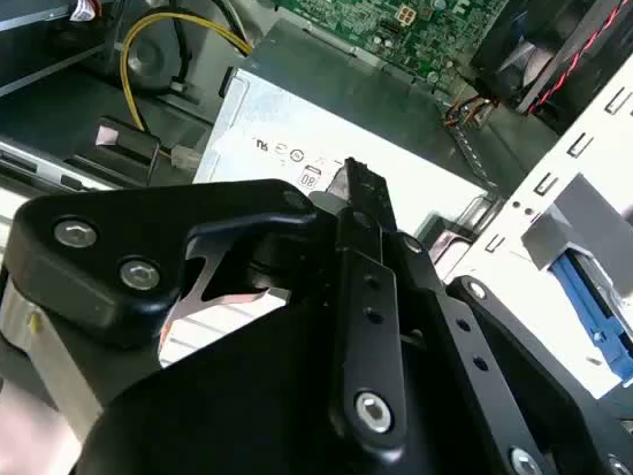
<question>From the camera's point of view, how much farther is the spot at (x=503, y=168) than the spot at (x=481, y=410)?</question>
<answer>around 18.0 cm</answer>
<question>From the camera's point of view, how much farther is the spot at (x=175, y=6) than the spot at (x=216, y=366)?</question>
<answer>around 24.6 cm</answer>
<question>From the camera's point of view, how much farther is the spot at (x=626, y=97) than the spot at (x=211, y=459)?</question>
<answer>around 12.0 cm</answer>
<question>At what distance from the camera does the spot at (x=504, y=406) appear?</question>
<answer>around 7.6 cm</answer>
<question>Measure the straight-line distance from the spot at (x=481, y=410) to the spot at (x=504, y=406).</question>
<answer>around 0.6 cm</answer>
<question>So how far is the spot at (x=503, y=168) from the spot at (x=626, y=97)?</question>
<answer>around 7.9 cm</answer>
